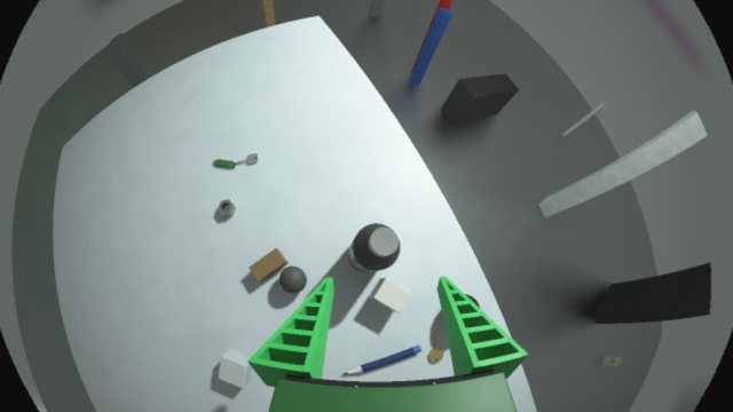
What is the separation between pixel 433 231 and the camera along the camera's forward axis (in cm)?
39.4

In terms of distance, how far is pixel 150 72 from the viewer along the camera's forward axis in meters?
1.470

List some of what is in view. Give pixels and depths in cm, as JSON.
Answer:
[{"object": "bottle", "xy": [378, 245], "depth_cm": 24.4}, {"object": "block", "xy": [391, 294], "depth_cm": 31.5}, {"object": "nut", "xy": [222, 208], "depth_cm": 34.5}, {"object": "key", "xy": [435, 350], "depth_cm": 32.9}, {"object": "marker", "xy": [386, 361], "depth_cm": 30.7}, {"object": "ball", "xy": [292, 279], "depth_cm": 30.1}]

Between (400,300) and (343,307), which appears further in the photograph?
(343,307)

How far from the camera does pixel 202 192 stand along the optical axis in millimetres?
352

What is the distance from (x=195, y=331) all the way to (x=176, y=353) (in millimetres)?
66

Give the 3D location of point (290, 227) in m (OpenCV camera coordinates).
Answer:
(-0.119, 0.033, 0.361)

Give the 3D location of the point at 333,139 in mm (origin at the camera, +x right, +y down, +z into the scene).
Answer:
(-59, -121, 420)

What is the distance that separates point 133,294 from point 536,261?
2079 mm

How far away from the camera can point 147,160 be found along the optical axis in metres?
0.348

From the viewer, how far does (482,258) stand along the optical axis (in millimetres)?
1391

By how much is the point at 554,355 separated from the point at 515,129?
6.502ft

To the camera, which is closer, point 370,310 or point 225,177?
point 370,310

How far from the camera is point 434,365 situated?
1.061 feet

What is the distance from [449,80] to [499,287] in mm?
1738

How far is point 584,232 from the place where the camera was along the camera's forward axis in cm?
163.0

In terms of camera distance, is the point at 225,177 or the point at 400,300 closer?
the point at 400,300

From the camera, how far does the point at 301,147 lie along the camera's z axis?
40.6cm
